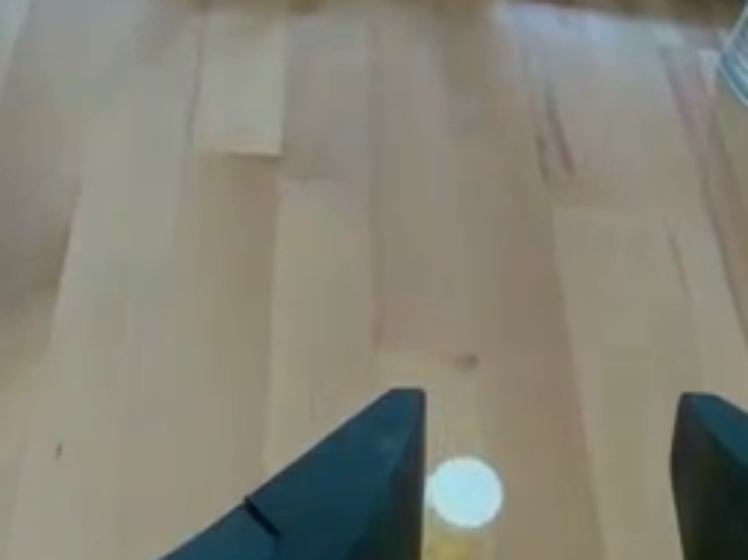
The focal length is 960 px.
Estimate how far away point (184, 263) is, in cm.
44.6
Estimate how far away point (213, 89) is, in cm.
51.4
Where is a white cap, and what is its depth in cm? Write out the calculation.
Location: (463, 484)
Edges: (438, 466), (492, 520)
Apparent span = √((492 − 438)² + (520 − 466)²) = 76 px
Physical span ≈ 2.7 cm
Depth = focal length × physical span / apparent span = 960 × 2.7 / 76 = 34.1 cm
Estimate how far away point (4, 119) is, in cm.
47.2
